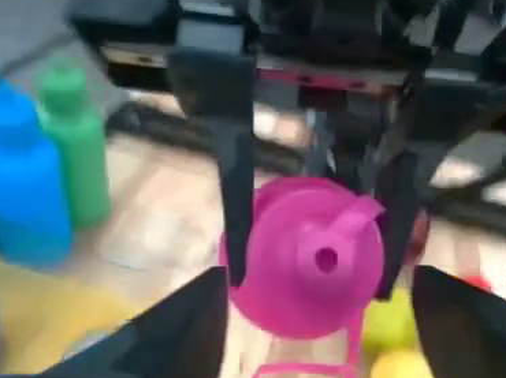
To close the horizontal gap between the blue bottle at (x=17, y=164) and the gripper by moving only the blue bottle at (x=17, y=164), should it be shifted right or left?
Right
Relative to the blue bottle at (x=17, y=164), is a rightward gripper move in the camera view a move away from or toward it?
Away from
